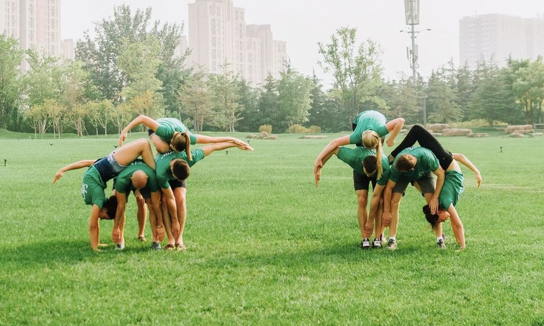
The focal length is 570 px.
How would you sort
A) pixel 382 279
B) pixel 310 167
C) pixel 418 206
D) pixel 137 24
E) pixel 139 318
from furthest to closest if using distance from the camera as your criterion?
pixel 137 24
pixel 310 167
pixel 418 206
pixel 382 279
pixel 139 318

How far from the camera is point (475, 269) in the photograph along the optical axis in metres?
5.71

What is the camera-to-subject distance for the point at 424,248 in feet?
21.9

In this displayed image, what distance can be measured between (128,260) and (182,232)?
1.07 metres

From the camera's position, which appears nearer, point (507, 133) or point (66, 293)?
point (66, 293)

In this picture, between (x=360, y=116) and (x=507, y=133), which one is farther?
(x=507, y=133)

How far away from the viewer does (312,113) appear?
233 feet

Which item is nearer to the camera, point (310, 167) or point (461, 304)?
point (461, 304)

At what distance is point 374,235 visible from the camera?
23.6ft

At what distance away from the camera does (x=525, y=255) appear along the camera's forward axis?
248 inches

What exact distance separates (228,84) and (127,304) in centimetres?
6002

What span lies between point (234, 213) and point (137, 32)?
73.6 meters

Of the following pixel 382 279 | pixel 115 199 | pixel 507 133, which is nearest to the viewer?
pixel 382 279

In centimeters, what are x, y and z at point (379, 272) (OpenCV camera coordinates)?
(105, 108, 560)

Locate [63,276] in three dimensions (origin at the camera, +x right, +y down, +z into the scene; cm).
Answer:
(-198, 108, 544)

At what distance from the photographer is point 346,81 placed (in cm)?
6203

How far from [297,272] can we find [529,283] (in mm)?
2140

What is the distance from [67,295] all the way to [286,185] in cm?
851

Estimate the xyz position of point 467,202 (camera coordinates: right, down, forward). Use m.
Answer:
(3.58, 0.72, 10.50)

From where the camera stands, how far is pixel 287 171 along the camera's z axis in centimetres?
1664

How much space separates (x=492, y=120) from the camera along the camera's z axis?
59.7 metres

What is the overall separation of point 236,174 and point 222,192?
3614 millimetres

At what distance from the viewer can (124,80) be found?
70750mm
